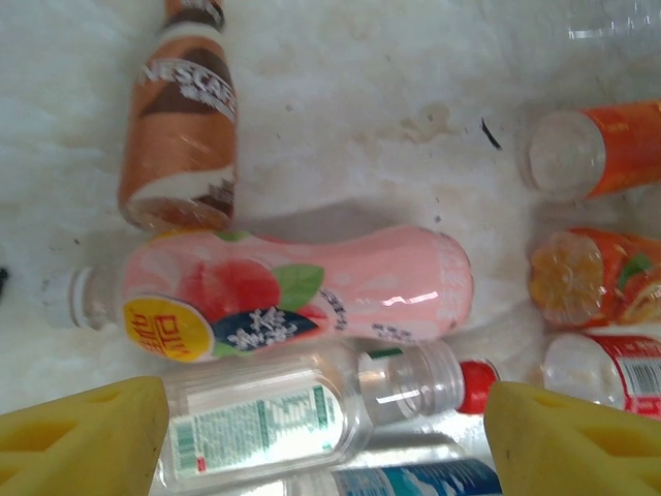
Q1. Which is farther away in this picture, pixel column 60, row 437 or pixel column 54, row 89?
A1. Pixel column 54, row 89 is more distant.

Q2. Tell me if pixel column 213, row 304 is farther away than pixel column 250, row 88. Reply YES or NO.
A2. NO

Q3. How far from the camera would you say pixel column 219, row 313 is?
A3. About 7.1 inches from the camera.

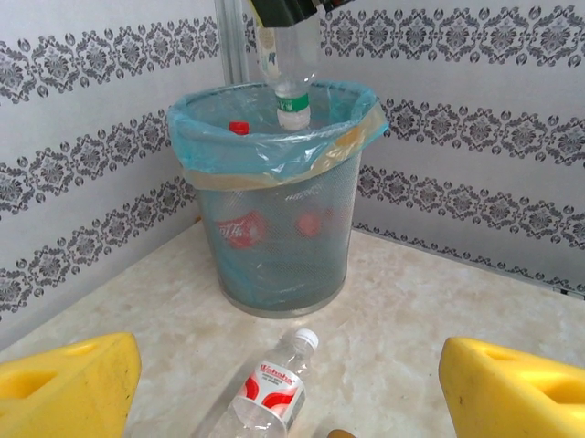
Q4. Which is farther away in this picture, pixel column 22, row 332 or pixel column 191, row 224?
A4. Pixel column 191, row 224 is more distant.

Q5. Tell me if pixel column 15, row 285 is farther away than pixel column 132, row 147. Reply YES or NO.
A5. NO

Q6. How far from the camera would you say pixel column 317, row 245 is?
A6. About 18.2 inches from the camera.

